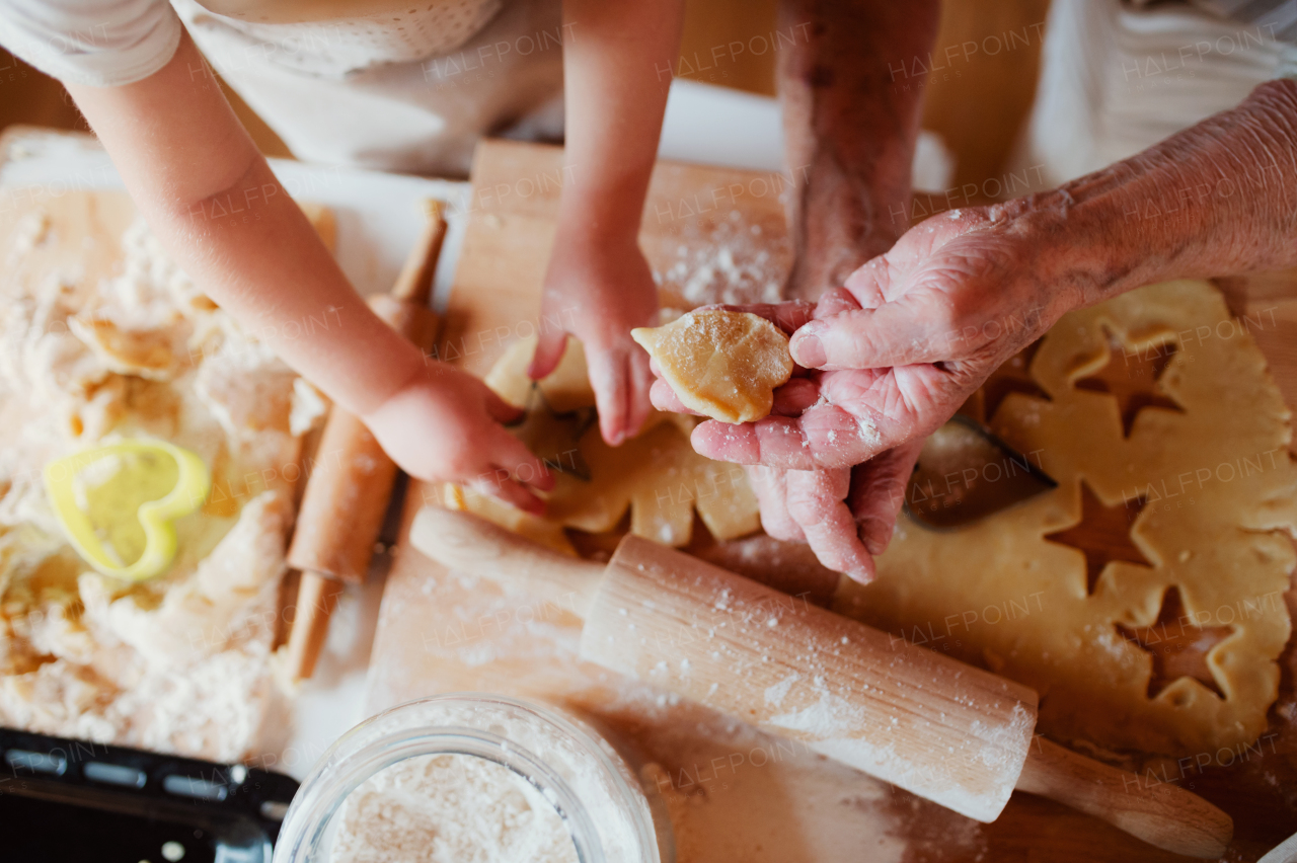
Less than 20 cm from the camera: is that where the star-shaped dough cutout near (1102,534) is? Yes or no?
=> No
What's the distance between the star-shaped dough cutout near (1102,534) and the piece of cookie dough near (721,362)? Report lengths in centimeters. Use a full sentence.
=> The star-shaped dough cutout near (1102,534) and the piece of cookie dough near (721,362) sit about 21.5 cm from each other.
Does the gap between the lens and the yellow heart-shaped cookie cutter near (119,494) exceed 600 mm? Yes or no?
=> No
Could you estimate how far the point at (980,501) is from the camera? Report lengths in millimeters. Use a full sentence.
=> Looking through the camera, the point at (980,501) is about 401 mm away.
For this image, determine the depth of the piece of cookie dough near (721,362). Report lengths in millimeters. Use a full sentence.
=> From the viewpoint of this photo, the piece of cookie dough near (721,362) is 320 mm away.
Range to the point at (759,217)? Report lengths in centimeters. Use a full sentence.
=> The z-distance from the camera to the point at (759,217) is 46.0 cm.
